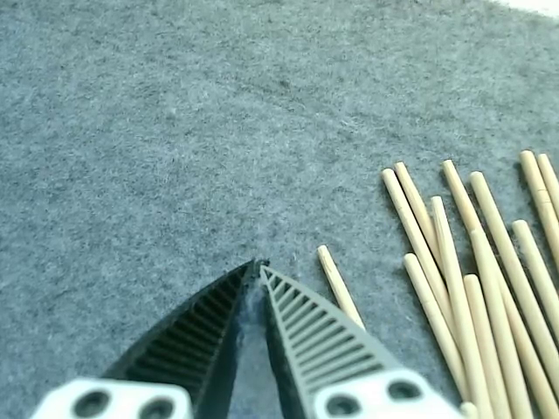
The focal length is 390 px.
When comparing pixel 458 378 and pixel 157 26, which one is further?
pixel 157 26

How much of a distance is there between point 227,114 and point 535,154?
14.8 centimetres

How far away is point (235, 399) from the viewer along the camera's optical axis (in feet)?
0.492

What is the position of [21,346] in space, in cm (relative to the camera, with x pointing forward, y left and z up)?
(16.5, 10.8, -5.7)

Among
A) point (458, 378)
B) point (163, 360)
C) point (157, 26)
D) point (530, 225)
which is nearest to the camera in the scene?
point (163, 360)

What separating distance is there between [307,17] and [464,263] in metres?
0.160

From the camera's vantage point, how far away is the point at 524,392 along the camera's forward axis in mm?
135

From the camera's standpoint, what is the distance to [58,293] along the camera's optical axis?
0.173 metres

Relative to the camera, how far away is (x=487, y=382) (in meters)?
0.137

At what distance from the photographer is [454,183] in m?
0.174

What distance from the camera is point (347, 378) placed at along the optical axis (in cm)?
8.1

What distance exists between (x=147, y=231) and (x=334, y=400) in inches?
5.21

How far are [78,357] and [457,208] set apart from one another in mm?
171

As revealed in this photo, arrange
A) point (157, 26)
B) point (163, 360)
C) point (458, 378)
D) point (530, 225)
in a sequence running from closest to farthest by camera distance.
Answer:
1. point (163, 360)
2. point (458, 378)
3. point (530, 225)
4. point (157, 26)

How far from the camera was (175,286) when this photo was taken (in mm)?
170

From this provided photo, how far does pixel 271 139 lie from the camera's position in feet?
0.644

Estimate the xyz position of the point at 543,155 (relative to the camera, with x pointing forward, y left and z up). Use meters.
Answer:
(0.177, -0.118, 0.024)

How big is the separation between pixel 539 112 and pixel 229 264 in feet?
0.536

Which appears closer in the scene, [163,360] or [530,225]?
[163,360]

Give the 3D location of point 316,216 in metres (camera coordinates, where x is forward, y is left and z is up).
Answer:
(0.177, -0.017, -0.003)

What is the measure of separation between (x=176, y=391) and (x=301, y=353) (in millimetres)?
30

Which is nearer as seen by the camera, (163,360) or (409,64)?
(163,360)

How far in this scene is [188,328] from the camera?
9.8 centimetres
